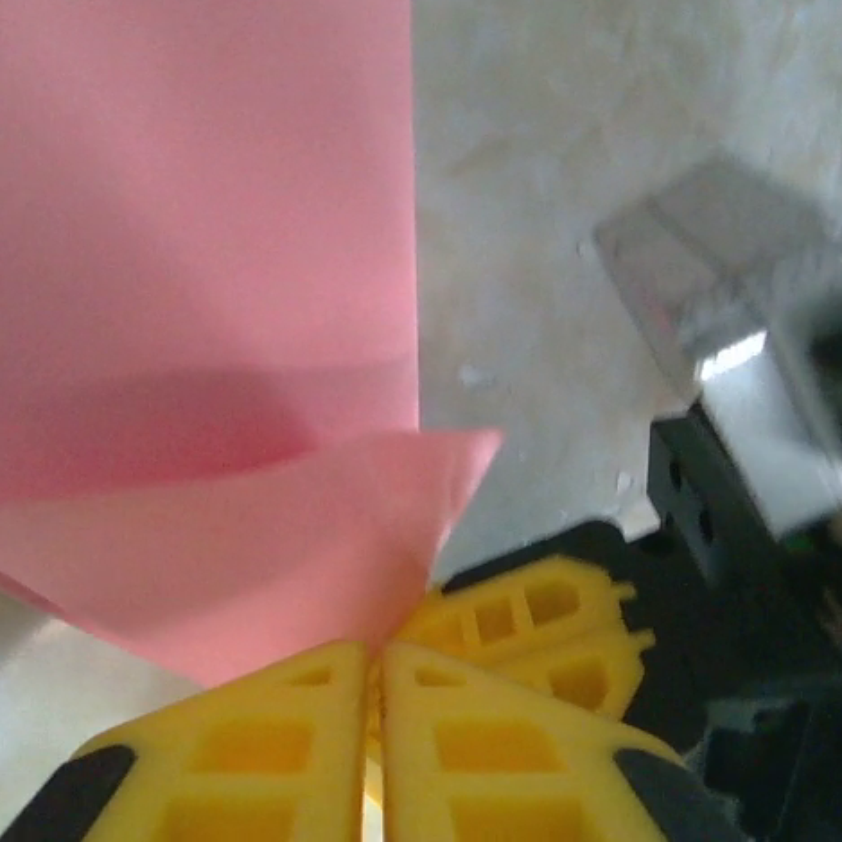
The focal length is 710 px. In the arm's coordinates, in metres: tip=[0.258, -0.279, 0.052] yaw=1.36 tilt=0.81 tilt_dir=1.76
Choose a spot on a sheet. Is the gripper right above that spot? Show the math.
Sheet: at (130, 250)
Where the gripper would land: (225, 592)
Error right in the picture ≈ -0.014 m
Error up in the picture ≈ 0.055 m
Picture right, in the arm's axes = (cos(yaw), sin(yaw)) = (cos(1.36), sin(1.36)) = (0.209, 0.978)
Picture up, in the arm's axes = (-sin(yaw), cos(yaw)) = (-0.978, 0.209)
Move = error right × picture right + error up × picture up = -0.014 × (0.209, 0.978) + 0.055 × (-0.978, 0.209) = (-0.057, -0.002) m
New position = tip + move = (0.258, -0.279) + (-0.057, -0.002) = (0.201, -0.281) m
Distance to move = √((-0.057)² + (-0.002)²) = 0.057 m
Lined up (within 0.02 m)? 0.057 ≥ 0.02, so no
